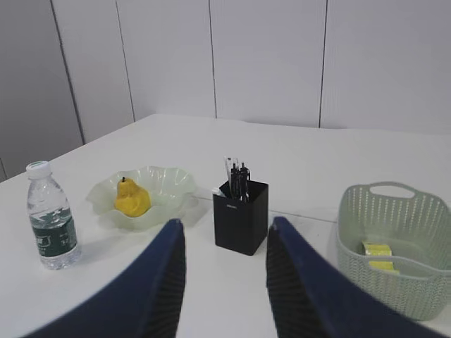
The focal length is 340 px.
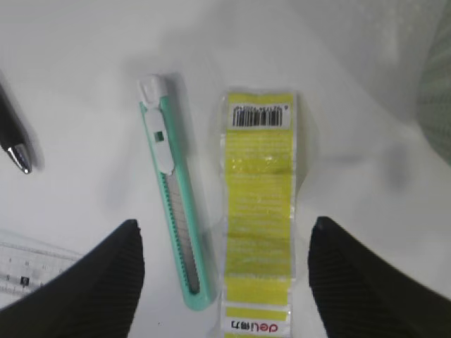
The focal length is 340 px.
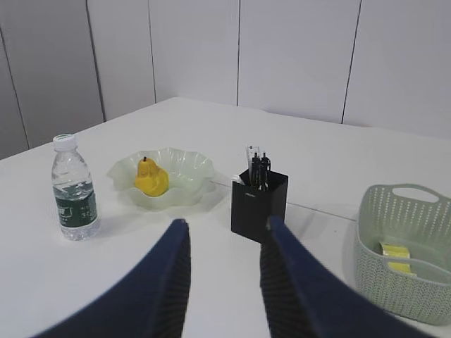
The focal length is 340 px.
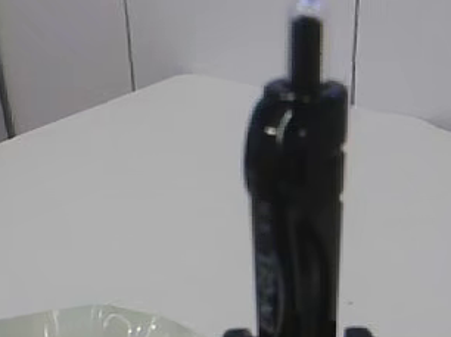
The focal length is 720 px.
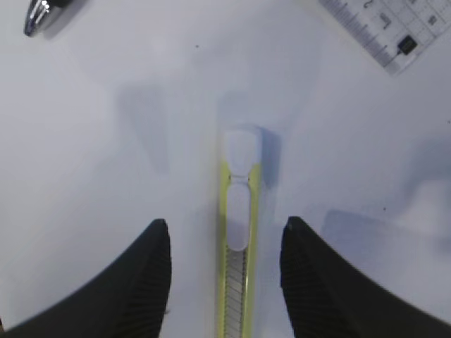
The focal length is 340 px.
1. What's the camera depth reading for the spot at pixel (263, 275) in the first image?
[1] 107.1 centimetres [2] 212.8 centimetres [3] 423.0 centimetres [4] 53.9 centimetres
4
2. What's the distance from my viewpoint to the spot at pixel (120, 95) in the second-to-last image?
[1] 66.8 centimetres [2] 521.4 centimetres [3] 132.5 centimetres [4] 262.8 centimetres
3
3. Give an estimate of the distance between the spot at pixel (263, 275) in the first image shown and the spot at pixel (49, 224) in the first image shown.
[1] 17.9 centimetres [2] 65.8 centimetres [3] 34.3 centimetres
3
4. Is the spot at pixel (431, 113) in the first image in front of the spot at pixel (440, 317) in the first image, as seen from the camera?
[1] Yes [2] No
2
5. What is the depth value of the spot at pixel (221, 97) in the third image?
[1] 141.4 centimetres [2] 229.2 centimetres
1
